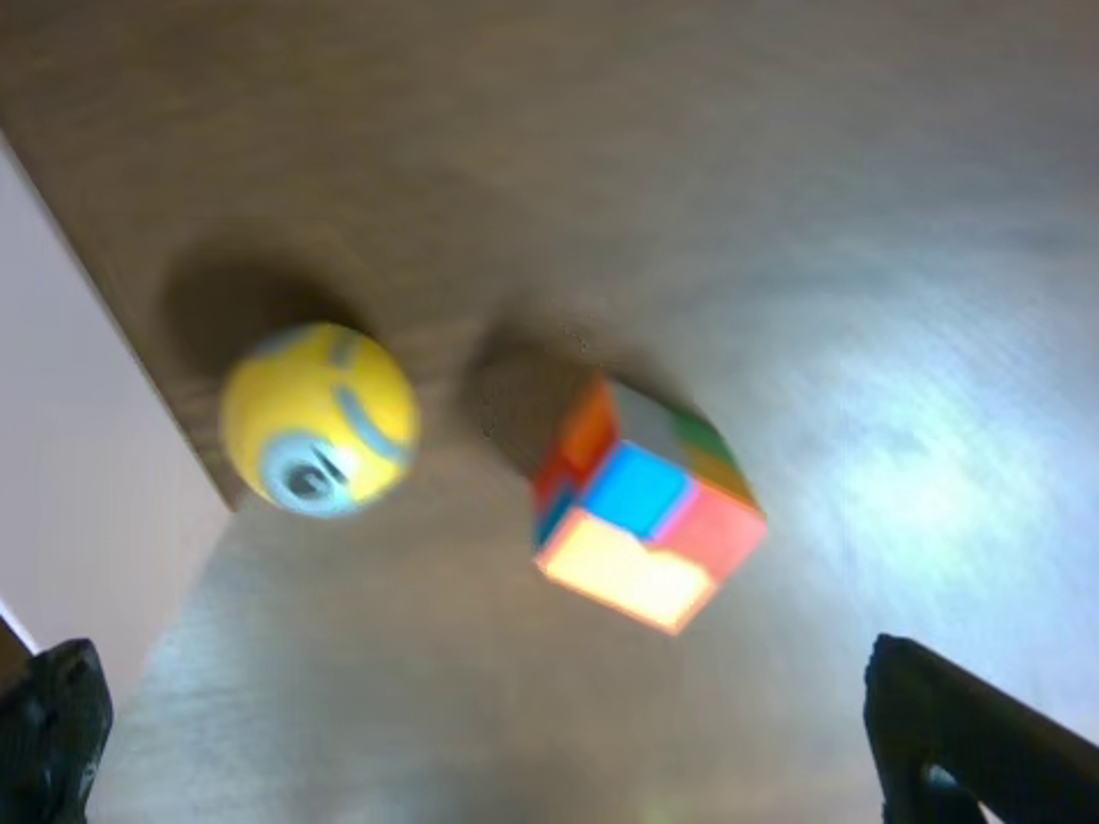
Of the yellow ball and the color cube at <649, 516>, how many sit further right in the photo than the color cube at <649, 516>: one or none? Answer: None
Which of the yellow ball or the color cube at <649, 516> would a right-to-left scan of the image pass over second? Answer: The yellow ball
